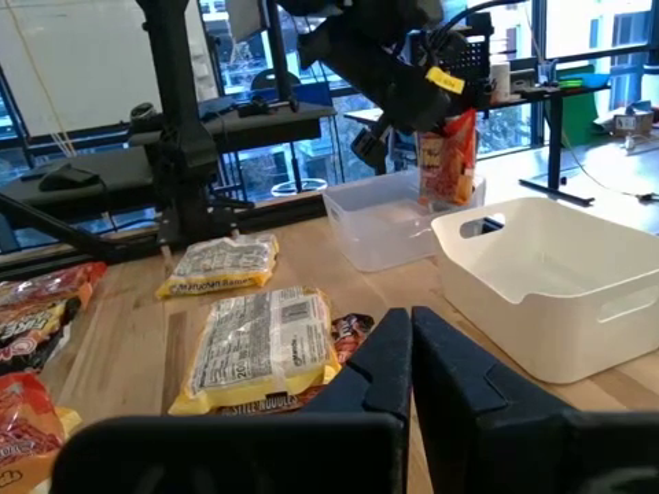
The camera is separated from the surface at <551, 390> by 315mm.
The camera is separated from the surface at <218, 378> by 305mm.
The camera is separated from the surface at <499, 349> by 366mm.
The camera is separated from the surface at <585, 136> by 4345mm.
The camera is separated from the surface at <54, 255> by 735mm.
